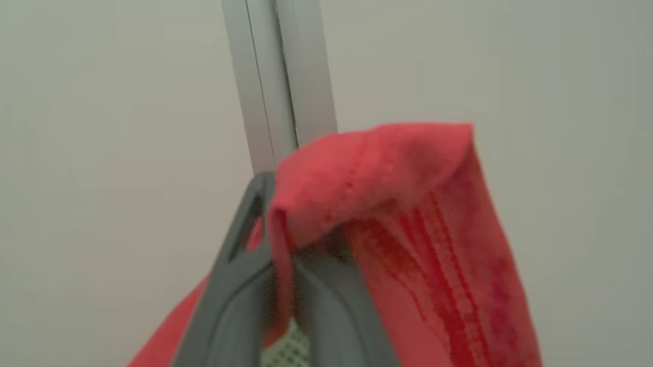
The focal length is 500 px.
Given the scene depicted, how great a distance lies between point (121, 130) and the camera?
1.245 ft

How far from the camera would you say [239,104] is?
362 millimetres

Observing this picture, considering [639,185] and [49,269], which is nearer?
[639,185]

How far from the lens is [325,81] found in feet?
1.138

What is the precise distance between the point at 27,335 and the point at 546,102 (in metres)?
0.477

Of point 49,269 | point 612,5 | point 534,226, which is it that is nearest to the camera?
point 612,5

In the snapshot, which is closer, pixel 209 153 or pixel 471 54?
pixel 471 54

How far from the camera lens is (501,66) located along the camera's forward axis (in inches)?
12.88

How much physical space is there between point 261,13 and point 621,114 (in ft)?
0.813

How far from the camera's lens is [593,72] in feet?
1.049

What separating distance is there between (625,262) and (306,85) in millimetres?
249

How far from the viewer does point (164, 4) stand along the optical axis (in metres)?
0.355

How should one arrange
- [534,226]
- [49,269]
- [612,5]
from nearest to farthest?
[612,5], [534,226], [49,269]

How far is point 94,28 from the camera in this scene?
365 mm

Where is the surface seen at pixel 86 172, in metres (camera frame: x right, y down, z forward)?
(-0.198, -0.009, 0.392)

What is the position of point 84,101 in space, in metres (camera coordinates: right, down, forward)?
(-0.194, -0.066, 0.378)

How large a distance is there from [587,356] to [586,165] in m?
0.140

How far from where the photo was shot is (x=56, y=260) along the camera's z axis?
41.7 centimetres

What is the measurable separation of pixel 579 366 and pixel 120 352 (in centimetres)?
36.9

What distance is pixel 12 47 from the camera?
1.238 feet

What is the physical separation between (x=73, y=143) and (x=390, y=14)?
0.269m

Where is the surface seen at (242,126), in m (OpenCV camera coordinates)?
(-0.064, -0.043, 0.365)
